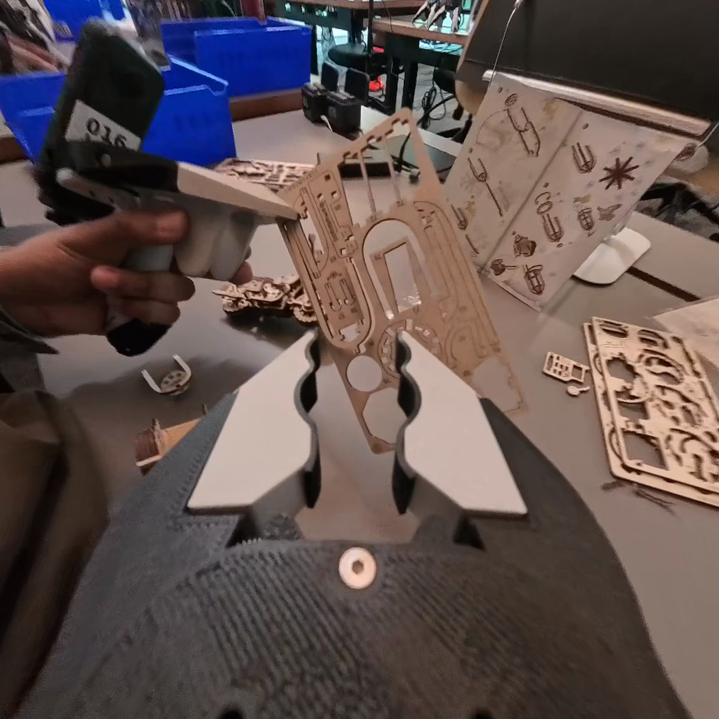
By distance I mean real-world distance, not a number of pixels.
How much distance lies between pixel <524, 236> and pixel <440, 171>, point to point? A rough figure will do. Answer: 29 centimeters.
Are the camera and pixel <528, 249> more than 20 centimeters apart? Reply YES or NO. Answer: YES.
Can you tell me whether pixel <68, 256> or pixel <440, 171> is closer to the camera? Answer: Pixel <68, 256>.
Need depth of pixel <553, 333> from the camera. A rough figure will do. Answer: 31 centimeters.
